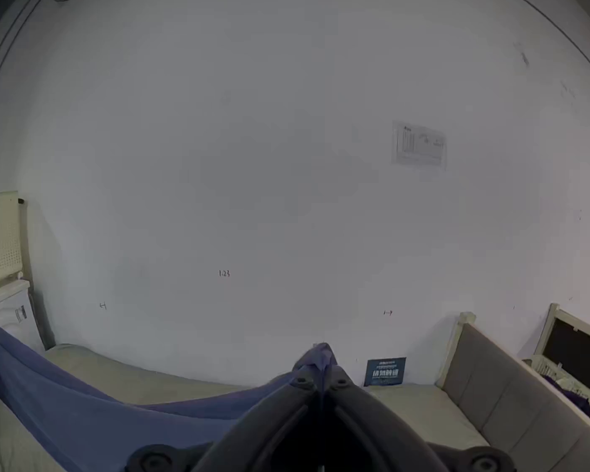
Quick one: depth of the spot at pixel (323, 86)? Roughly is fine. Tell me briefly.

Estimated at 29 inches.

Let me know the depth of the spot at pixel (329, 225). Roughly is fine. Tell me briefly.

Roughly 31 inches from the viewpoint.

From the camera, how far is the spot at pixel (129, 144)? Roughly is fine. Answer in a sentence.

The spot at pixel (129, 144) sits about 31 inches away.

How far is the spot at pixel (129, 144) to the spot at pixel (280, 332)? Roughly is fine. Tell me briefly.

Just about 38 inches.

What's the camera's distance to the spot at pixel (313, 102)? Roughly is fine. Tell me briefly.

Depth: 30 inches.

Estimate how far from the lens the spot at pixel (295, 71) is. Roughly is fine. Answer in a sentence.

I'd say 29 inches.

